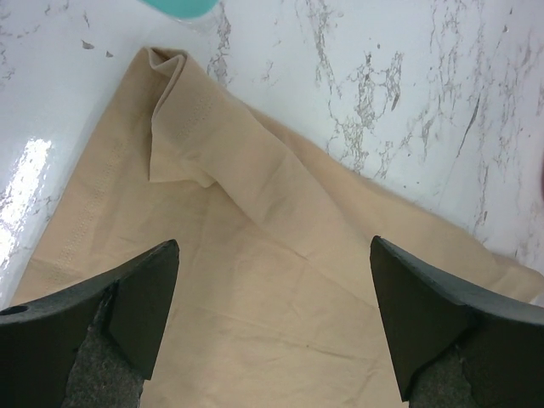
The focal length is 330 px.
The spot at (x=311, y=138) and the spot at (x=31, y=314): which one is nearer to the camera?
the spot at (x=31, y=314)
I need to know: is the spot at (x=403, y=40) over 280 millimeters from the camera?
yes
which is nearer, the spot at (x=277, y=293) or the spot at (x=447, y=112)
the spot at (x=277, y=293)
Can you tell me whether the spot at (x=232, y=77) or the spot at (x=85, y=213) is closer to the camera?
the spot at (x=85, y=213)
